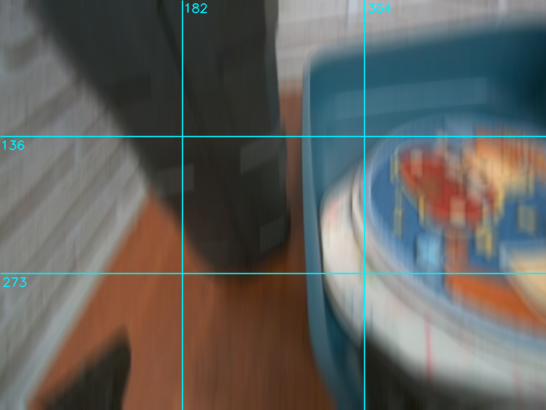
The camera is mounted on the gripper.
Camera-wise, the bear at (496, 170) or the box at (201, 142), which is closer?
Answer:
the box
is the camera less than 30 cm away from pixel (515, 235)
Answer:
yes
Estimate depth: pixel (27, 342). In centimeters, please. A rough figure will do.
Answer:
21 cm
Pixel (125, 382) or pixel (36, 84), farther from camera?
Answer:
pixel (36, 84)
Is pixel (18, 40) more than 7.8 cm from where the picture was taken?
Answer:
yes
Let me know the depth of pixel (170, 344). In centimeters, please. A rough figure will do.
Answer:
18 cm
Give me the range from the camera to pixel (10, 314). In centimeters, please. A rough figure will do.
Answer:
19 cm
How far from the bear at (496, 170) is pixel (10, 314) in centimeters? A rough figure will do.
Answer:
45 cm
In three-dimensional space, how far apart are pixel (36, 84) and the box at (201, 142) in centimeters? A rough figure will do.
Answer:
25 cm
